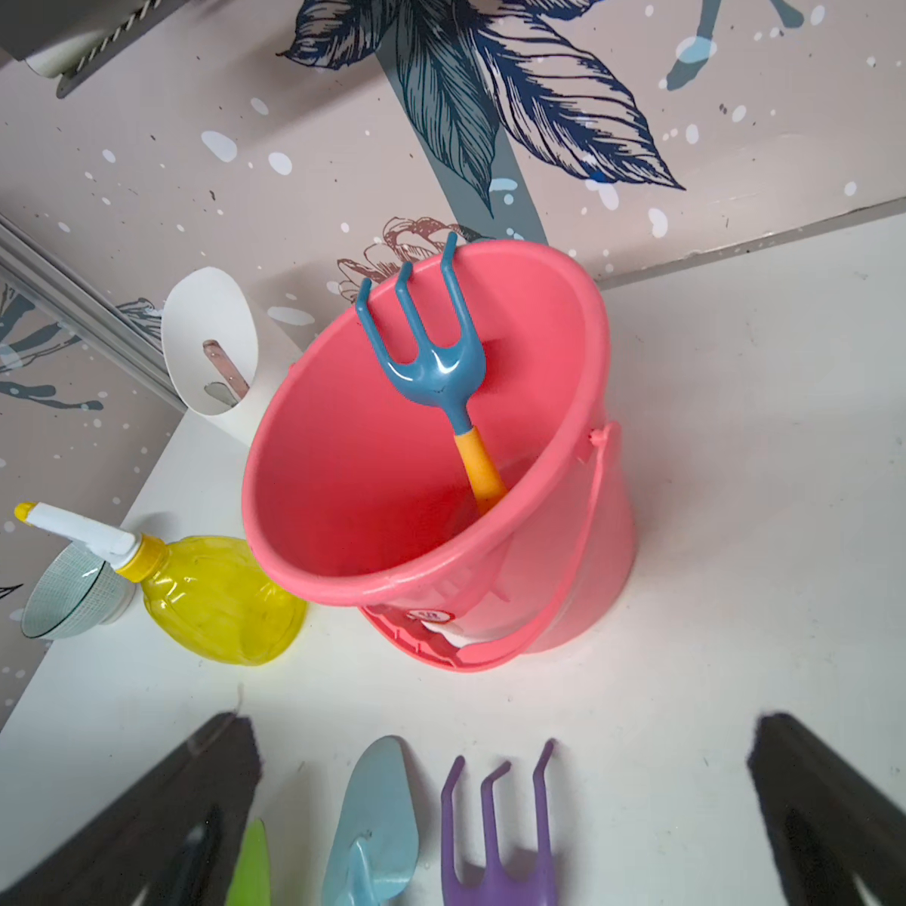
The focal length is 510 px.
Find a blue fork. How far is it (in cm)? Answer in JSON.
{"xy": [439, 382], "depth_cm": 32.6}
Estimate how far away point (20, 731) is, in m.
0.531
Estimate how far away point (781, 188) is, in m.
0.469
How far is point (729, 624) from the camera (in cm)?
30.8
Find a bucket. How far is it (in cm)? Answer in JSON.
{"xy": [494, 593], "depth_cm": 24.3}
